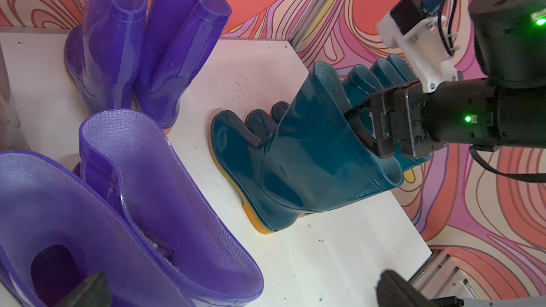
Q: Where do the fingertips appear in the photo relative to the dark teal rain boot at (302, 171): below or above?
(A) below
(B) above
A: A
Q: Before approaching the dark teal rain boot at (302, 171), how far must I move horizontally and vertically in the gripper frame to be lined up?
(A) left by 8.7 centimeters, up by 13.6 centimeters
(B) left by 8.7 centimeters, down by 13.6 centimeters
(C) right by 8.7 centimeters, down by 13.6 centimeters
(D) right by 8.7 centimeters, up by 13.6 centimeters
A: C
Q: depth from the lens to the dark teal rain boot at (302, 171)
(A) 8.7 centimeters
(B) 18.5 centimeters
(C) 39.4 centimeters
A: C
